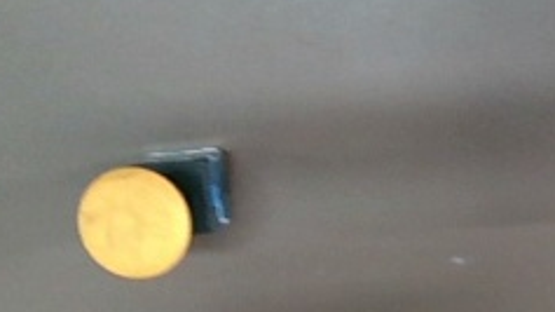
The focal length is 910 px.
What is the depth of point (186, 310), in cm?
40.0
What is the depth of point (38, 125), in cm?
37.9
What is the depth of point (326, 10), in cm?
37.1
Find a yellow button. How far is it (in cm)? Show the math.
Location: (134, 212)
Edges: (78, 222), (190, 222)
Size in the image = 190 - 78 = 112 px
Physical size ≈ 3.8 cm
Distance from the camera = focal length * physical size / size in the image = 910 * 3.8 / 112 = 30.9 cm
